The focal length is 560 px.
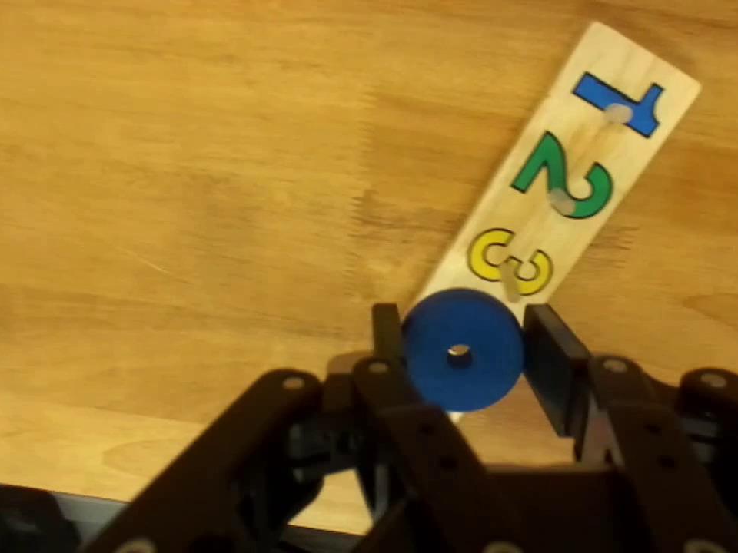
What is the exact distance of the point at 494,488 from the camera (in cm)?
7.9

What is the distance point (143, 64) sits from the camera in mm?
259

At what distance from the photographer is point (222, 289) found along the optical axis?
11.80 inches

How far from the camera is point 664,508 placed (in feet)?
0.252

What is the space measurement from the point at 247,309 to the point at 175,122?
10.1 cm

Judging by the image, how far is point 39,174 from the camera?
28.5 centimetres

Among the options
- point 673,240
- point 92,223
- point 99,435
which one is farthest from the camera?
point 99,435

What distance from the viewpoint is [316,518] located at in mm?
353

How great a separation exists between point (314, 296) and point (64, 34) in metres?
0.168

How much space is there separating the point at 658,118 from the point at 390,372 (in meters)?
0.191

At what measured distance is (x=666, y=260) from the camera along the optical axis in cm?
27.1

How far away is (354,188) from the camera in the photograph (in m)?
0.272

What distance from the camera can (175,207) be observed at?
28.4 centimetres

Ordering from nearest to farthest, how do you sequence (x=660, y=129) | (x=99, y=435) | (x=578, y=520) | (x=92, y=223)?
(x=578, y=520)
(x=660, y=129)
(x=92, y=223)
(x=99, y=435)

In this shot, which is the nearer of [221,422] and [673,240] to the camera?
[221,422]

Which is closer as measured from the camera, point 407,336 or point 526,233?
point 407,336

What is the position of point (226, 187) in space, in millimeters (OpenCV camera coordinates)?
(-70, -44, 278)

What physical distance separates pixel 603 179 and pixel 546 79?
0.169 feet

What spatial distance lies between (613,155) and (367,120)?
0.363 feet

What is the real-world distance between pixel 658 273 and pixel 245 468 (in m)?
0.245

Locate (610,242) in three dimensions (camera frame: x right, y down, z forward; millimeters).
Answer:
(116, -16, 271)

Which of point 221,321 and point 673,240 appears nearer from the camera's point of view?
point 673,240

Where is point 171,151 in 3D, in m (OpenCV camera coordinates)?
(-0.096, -0.061, 0.273)
